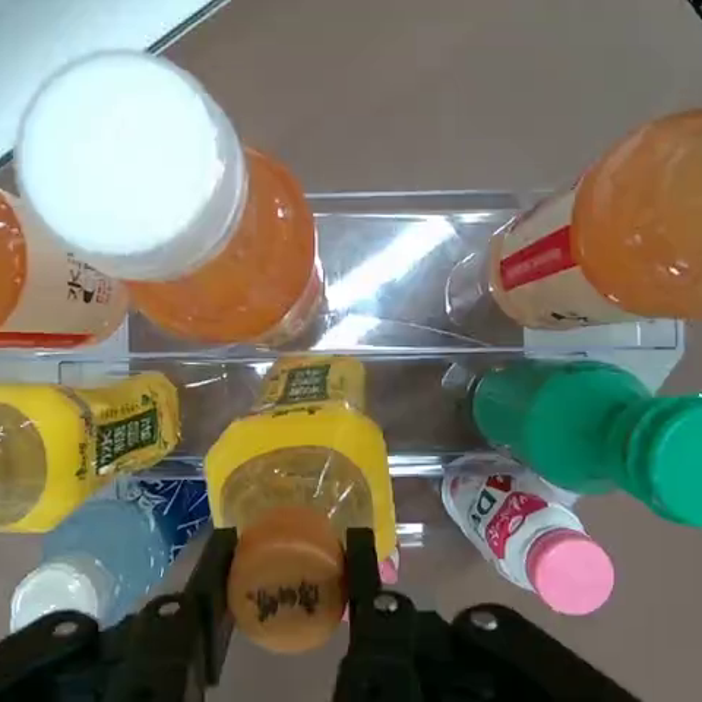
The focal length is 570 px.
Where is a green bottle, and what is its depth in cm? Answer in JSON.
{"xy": [582, 423], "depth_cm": 24.4}
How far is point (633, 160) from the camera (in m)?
0.170
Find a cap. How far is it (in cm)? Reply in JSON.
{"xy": [569, 569], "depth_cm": 28.3}
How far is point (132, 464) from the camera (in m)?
0.304
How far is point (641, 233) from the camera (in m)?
0.167
